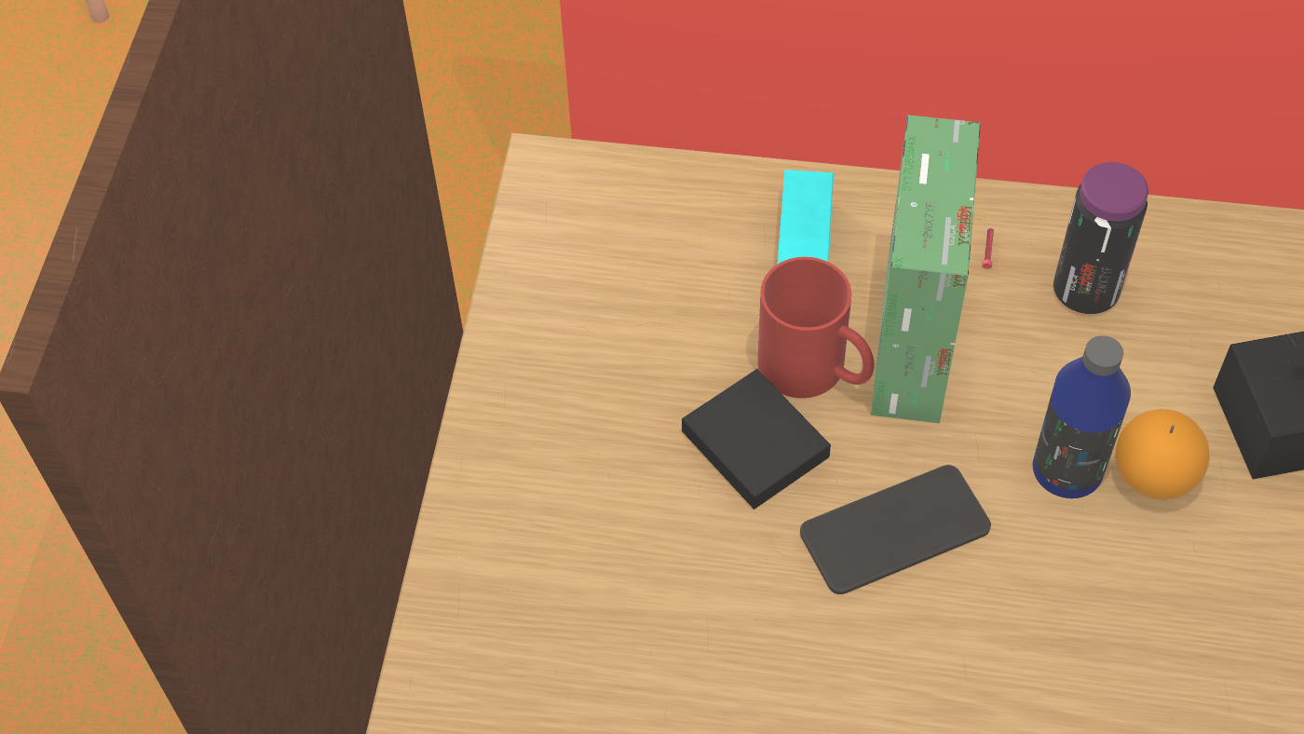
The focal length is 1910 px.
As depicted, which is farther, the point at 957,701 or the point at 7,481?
the point at 7,481

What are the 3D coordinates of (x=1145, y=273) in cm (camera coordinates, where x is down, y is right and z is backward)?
(-8.7, 46.0, -178.2)

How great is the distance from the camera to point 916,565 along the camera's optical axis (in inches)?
63.65

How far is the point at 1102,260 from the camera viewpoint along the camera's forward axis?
1.682 m

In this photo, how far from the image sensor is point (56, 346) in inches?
42.44

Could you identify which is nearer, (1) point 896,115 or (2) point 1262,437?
(2) point 1262,437

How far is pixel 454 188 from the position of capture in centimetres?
281.0

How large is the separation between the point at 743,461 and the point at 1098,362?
319mm

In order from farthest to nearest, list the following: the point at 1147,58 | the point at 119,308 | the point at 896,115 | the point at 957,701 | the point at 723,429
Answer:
the point at 896,115
the point at 1147,58
the point at 723,429
the point at 957,701
the point at 119,308

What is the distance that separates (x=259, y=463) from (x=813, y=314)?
52.9cm

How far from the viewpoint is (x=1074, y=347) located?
1.737 m

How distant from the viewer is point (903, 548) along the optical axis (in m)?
1.617

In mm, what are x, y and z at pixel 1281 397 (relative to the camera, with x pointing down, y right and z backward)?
(26, 532, -1617)

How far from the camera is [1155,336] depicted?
1.742 m

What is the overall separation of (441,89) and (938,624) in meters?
1.580

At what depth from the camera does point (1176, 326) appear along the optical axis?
1.747 meters

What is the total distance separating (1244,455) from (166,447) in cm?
92.5

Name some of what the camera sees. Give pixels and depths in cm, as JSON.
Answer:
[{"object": "bolt", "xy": [988, 250], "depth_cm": 179.1}, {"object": "box", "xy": [755, 438], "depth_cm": 166.4}]
